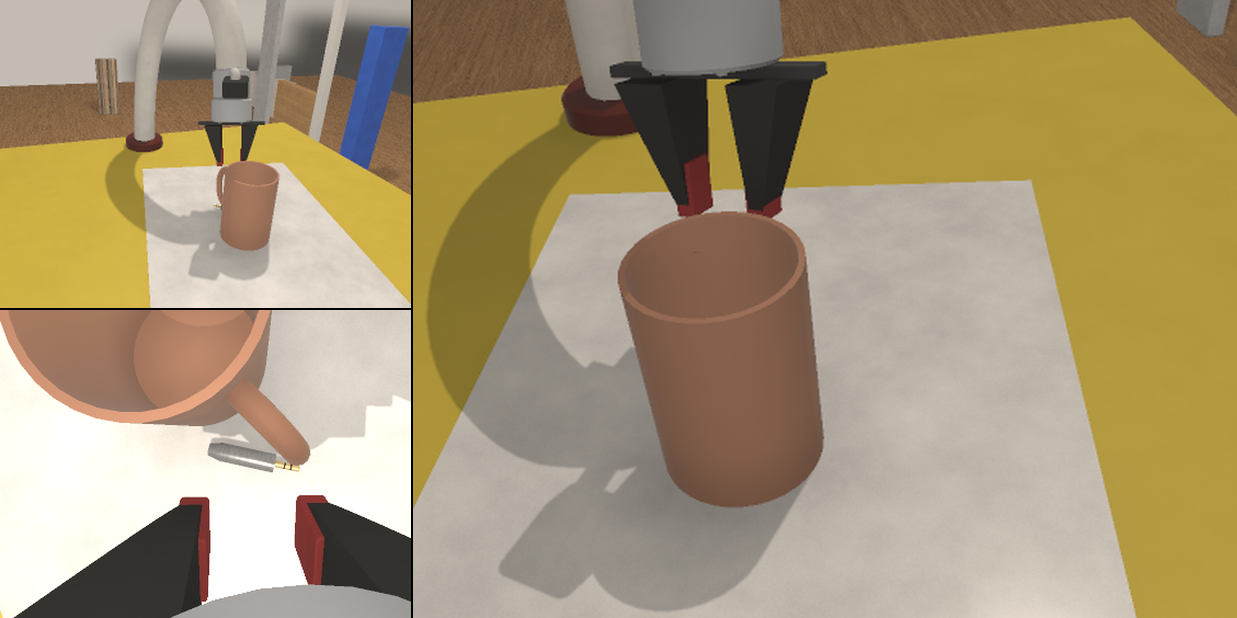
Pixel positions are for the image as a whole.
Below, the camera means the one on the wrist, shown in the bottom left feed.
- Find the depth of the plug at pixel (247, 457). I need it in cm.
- It's roughly 19.7 cm from the lens.
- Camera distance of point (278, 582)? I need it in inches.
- It's about 8.3 in away.
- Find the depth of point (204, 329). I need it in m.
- Approximately 0.200 m.
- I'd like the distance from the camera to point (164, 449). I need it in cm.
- The depth is 21.4 cm.
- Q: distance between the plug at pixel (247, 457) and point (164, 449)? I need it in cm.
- 4.9 cm
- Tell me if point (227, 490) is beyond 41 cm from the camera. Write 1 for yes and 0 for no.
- 0
